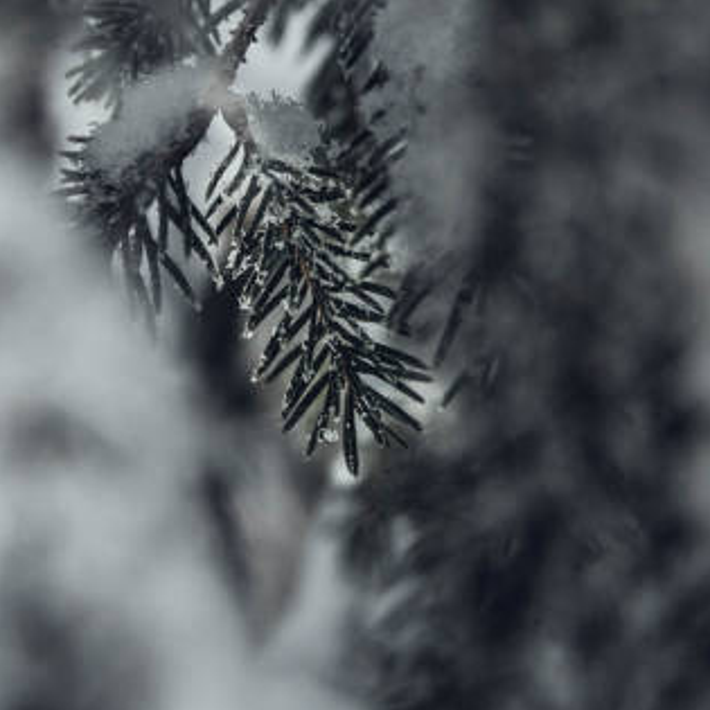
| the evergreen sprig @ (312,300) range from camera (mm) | 290 |
